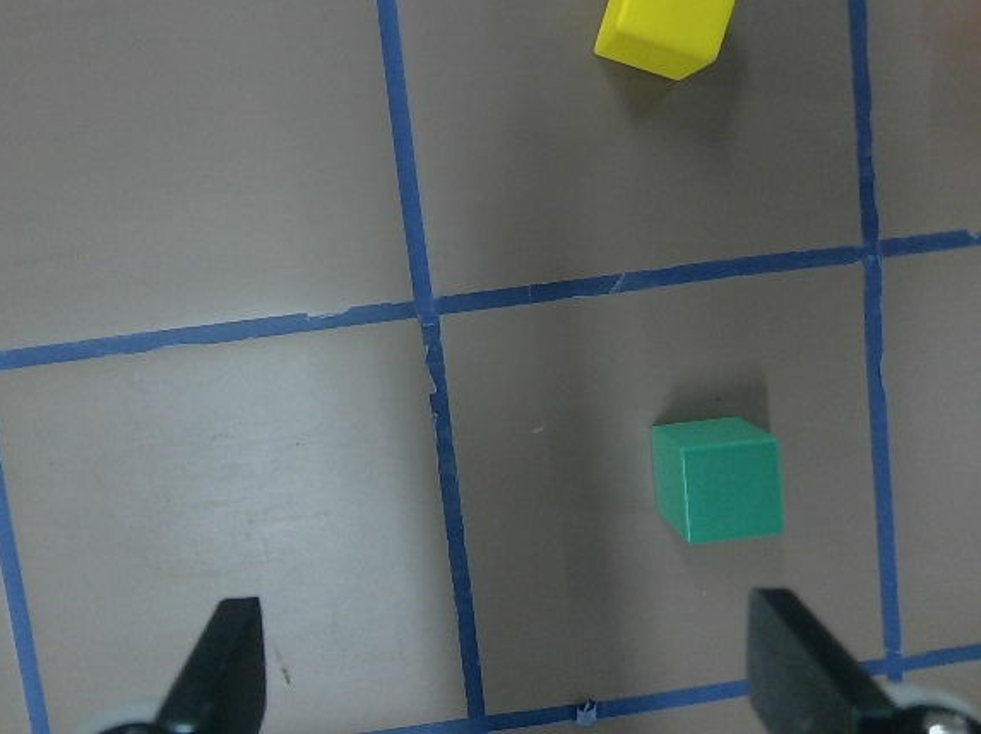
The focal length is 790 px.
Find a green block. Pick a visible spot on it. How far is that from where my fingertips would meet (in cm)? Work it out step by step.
Where the fingertips would meet: pixel (499, 611), depth ≈ 16.0 cm
Green block: pixel (716, 467), depth ≈ 39.1 cm
Forward = object depth - fingertip depth = 39.1 - 16.0 = 23.1 cm
Right of the fingertips ≈ 12.5 cm
Down from the fingertips ≈ 1.2 cm
Total distance = √(forward² + right² + down²) = √(23.1² + 12.5² + 1.2²) = 26.3 cm
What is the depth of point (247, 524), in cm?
43.7
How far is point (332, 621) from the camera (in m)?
0.44
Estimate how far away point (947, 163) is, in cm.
43.0
